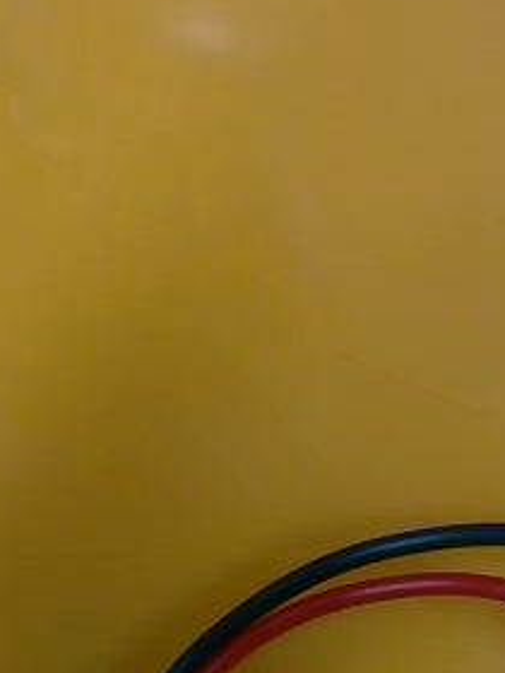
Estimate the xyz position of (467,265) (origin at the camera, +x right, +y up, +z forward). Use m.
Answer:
(0.017, 0.005, 0.080)

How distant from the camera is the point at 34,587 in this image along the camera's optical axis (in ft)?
0.260

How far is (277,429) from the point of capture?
0.080 metres

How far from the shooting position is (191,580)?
0.267 feet

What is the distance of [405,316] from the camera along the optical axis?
80mm

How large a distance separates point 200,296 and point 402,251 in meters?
0.016

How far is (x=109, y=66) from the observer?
0.239 ft

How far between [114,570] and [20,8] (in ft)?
0.147

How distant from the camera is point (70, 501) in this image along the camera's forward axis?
0.257ft

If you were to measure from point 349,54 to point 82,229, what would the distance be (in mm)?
23

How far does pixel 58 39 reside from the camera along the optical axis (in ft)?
0.236

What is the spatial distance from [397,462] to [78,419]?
0.027 metres

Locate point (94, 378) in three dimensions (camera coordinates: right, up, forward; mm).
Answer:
(-13, -3, 77)

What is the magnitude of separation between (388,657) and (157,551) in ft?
0.078

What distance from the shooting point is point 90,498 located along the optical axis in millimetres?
79

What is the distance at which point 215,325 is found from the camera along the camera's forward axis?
78mm

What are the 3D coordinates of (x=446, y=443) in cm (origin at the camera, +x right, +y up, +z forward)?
(1.6, -0.9, 8.2)
